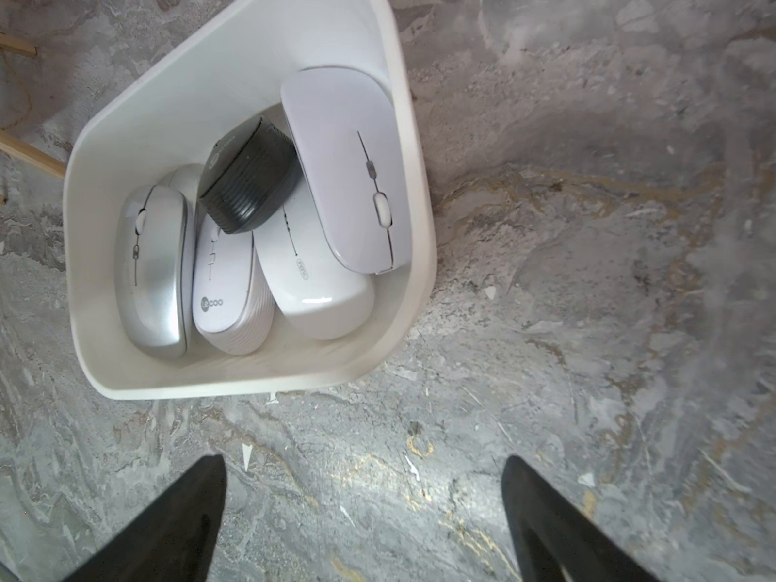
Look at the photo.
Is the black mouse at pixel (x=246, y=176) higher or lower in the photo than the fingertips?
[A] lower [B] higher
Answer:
B
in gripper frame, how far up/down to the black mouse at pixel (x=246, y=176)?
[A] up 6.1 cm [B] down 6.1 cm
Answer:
A
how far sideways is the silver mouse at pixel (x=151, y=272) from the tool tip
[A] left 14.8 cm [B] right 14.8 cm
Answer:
A
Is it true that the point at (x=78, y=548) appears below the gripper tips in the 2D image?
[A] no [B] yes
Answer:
B
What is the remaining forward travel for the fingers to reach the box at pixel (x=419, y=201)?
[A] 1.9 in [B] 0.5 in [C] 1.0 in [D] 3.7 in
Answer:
A
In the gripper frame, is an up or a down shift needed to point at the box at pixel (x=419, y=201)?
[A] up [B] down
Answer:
A
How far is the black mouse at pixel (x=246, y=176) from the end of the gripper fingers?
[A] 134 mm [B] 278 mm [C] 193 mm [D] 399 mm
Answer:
A
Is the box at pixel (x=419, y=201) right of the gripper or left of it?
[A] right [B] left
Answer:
A
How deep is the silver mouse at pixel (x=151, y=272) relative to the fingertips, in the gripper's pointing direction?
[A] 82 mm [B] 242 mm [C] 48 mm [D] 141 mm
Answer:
D
